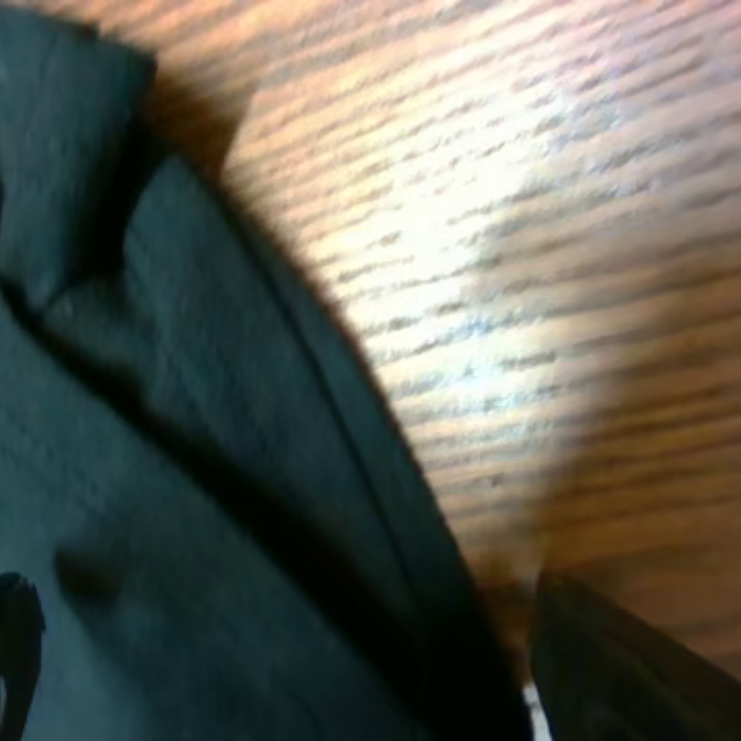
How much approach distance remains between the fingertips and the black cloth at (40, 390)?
Roughly 3.5 cm.
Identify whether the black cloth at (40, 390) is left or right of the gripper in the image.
Left.
